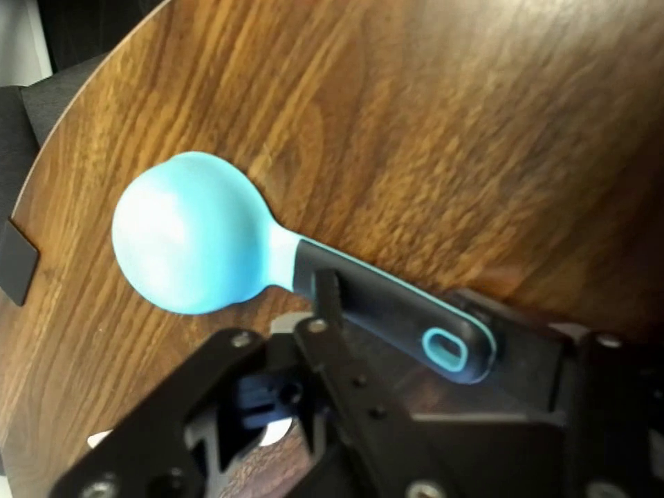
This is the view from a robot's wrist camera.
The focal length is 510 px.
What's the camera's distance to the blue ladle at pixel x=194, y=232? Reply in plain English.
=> The z-distance from the camera to the blue ladle at pixel x=194, y=232 is 170 millimetres.
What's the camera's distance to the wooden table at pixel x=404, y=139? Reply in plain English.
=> The z-distance from the camera to the wooden table at pixel x=404, y=139 is 153 millimetres.
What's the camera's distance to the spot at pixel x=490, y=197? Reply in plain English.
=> The z-distance from the camera to the spot at pixel x=490, y=197 is 148 millimetres.
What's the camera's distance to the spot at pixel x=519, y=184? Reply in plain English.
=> The z-distance from the camera to the spot at pixel x=519, y=184 is 144 millimetres.
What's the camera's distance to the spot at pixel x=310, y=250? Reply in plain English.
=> The z-distance from the camera to the spot at pixel x=310, y=250 is 174 millimetres.
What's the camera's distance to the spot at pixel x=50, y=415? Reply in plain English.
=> The z-distance from the camera to the spot at pixel x=50, y=415 is 314 millimetres.
